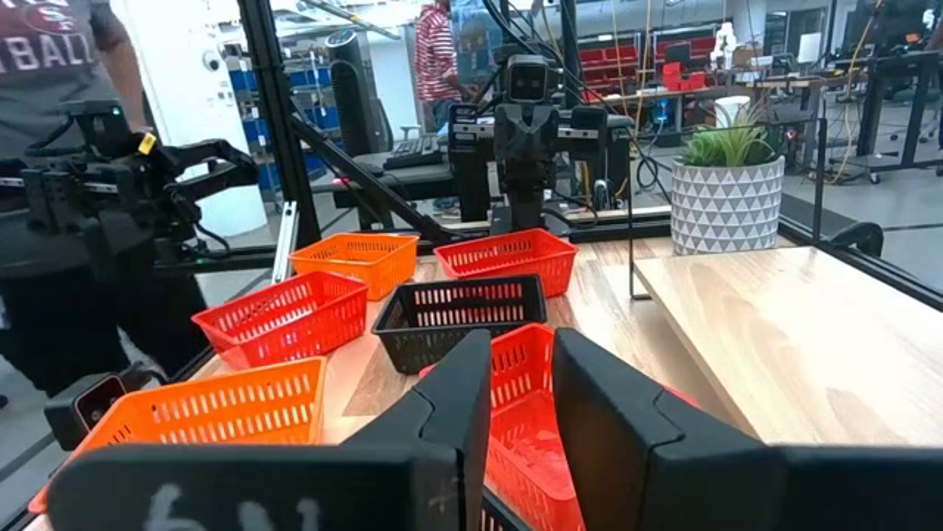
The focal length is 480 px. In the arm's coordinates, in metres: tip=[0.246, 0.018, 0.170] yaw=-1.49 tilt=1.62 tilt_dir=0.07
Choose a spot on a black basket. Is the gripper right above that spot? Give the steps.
Black basket: pixel (433, 310)
Where the gripper would land: below the picture
Offset right in the picture ≈ -0.078 m
Offset up in the picture ≈ 0.410 m
Picture right, in the arm's axes = (cos(yaw), sin(yaw)) = (cos(-1.49), sin(-1.49)) = (0.081, -0.997)
Picture up, in the arm's axes = (-sin(yaw), cos(yaw)) = (0.997, 0.081)
Move = offset right · picture right + offset up · picture up = -0.078 · (0.081, -0.997) + 0.410 · (0.997, 0.081) = (0.402, 0.111) m
Target = tip + move = (0.246, 0.018) + (0.402, 0.111) = (0.648, 0.129) m
Distance to move = √(0.402² + 0.111²) = 0.417 m
Lined up (within 0.02 m)? 0.417 ≥ 0.02, so no
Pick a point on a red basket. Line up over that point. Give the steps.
Red basket: pixel (283, 326)
Where the gripper would land: below the picture
Offset right in the picture ≈ -0.224 m
Offset up in the picture ≈ 0.348 m
Picture right, in the arm's axes = (cos(yaw), sin(yaw)) = (cos(-1.49), sin(-1.49)) = (0.081, -0.997)
Picture up, in the arm's axes = (-sin(yaw), cos(yaw)) = (0.997, 0.081)
Move = offset right · picture right + offset up · picture up = -0.224 · (0.081, -0.997) + 0.348 · (0.997, 0.081) = (0.329, 0.252) m
Target = tip + move = (0.246, 0.018) + (0.329, 0.252) = (0.575, 0.270) m
Distance to move = √(0.329² + 0.252²) = 0.414 m
Lined up before the move (within 0.02 m)? 0.414 ≥ 0.02, so no
